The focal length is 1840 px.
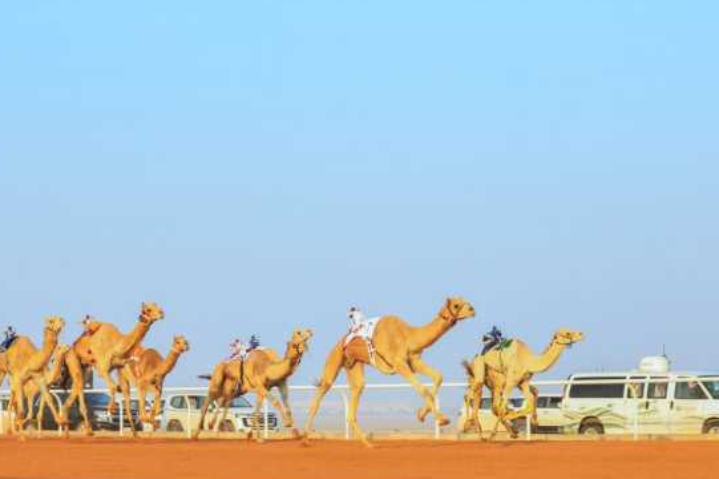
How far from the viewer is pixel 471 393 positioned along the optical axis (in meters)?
33.7

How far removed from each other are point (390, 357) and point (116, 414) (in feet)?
53.6

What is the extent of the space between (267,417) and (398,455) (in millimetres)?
17090

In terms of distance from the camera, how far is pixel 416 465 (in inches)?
861

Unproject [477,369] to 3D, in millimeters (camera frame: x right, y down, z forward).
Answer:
(2086, 2286, 32385)

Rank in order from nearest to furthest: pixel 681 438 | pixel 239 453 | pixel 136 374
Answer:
pixel 239 453 → pixel 681 438 → pixel 136 374

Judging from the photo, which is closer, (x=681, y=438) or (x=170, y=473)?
(x=170, y=473)

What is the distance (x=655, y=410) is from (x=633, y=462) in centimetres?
1291

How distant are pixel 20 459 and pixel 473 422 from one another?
10890mm

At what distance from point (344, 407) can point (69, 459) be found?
404 inches

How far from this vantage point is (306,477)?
20.0 meters

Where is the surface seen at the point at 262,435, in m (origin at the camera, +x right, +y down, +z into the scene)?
(-1.93, 3.90, 36.51)

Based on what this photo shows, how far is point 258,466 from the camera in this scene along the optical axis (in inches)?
879

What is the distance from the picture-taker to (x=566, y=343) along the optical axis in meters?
30.7

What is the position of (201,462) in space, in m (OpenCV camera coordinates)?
(-2.03, 2.86, 23.56)

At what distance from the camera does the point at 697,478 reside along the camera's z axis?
716 inches

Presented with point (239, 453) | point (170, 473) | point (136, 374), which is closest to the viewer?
point (170, 473)

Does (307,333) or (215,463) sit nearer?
(215,463)

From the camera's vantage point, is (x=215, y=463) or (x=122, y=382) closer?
(x=215, y=463)

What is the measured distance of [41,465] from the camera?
23.5 metres

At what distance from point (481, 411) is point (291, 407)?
4.92m

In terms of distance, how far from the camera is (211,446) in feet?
98.9

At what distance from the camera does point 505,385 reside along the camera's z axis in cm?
3111
